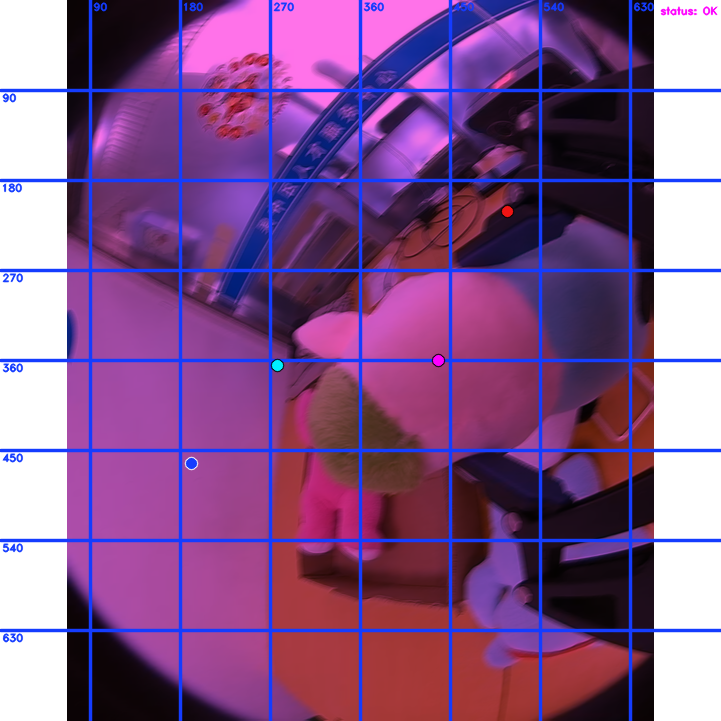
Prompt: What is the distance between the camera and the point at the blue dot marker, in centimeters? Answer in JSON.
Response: {"result_cm": 69.9}

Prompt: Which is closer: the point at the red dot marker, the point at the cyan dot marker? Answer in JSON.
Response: {"result": "point at the red dot marker"}

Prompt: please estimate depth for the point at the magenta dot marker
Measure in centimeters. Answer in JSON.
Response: {"result_cm": 9.4}

